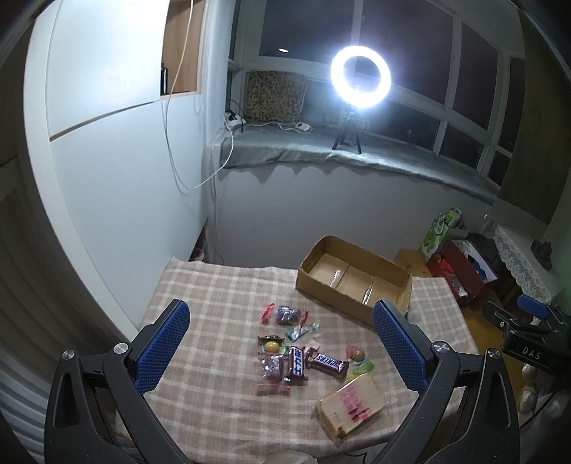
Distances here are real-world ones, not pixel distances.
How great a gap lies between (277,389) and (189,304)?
0.835ft

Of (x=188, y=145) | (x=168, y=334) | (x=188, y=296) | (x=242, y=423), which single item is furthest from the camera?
(x=188, y=145)

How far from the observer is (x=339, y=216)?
933 millimetres

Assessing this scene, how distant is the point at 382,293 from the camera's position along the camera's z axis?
0.501 m

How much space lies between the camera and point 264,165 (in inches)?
31.24

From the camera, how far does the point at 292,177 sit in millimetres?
826

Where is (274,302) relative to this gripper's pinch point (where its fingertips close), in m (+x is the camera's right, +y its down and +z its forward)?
(-0.015, 0.107, 0.337)

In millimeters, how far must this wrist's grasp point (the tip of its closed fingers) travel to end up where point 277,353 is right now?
295

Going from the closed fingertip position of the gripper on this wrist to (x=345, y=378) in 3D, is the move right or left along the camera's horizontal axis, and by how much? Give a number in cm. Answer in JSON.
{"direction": "right", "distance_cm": 12.0}

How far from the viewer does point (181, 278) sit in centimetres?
48.3

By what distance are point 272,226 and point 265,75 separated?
0.971 metres

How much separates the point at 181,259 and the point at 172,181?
0.835 feet

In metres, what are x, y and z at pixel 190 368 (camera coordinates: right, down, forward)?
(-0.164, 0.236, 0.320)

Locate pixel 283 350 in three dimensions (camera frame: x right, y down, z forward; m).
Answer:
(0.004, 0.215, 0.379)

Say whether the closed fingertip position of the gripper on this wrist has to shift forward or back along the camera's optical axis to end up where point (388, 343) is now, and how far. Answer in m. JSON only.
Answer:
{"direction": "back", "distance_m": 0.042}

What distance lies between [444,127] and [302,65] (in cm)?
124.6

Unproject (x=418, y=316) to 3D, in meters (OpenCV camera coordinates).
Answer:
(0.348, 0.201, 0.452)

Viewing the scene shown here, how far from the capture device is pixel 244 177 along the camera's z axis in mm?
823

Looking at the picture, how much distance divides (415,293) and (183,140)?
0.785 meters

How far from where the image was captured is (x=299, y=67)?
1.094m

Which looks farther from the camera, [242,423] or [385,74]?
[385,74]

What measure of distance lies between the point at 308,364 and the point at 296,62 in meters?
1.533

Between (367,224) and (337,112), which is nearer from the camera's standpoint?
(367,224)

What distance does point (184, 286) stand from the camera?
46.7 centimetres

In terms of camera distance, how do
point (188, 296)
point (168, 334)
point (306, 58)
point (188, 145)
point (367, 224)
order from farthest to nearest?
point (306, 58), point (367, 224), point (188, 145), point (188, 296), point (168, 334)

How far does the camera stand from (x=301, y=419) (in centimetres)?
27.0

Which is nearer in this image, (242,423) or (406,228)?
(242,423)
